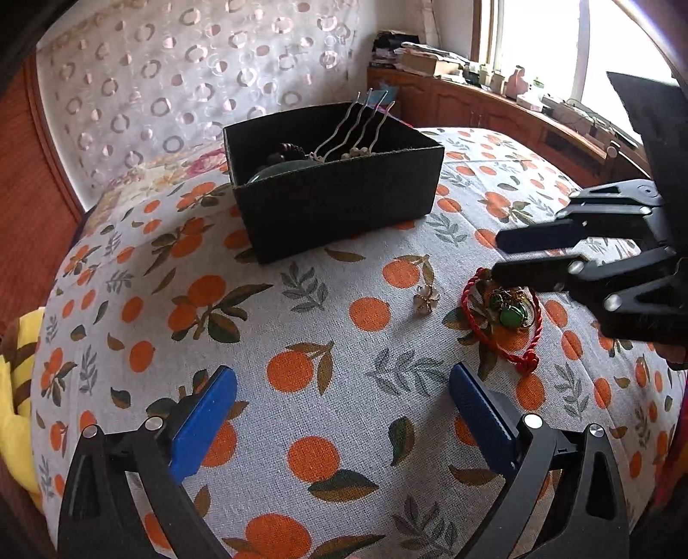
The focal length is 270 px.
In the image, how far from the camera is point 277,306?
0.140m

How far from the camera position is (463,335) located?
12.7cm

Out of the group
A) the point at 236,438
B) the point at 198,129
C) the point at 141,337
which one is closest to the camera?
the point at 236,438

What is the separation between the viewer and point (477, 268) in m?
0.155

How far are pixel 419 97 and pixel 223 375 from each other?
1.918 meters

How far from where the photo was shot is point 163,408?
103 millimetres

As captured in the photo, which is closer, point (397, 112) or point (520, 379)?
point (520, 379)

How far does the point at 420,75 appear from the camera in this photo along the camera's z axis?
1.234 metres

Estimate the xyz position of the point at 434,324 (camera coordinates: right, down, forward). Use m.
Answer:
(0.047, 0.017, 0.132)

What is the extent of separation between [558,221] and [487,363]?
0.301 ft

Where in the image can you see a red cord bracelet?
[472, 316]

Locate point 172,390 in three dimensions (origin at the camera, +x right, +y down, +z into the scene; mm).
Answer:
(-88, 50, 110)

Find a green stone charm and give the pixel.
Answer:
(512, 316)

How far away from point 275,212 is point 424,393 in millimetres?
115

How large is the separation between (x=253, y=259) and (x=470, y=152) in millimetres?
284

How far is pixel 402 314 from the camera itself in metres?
0.136

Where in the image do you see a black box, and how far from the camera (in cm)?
(336, 202), 14.2 cm

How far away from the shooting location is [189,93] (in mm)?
1181

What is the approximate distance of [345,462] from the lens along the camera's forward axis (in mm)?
93

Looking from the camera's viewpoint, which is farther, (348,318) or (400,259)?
(400,259)

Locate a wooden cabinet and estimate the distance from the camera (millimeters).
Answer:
[516, 112], 855 millimeters
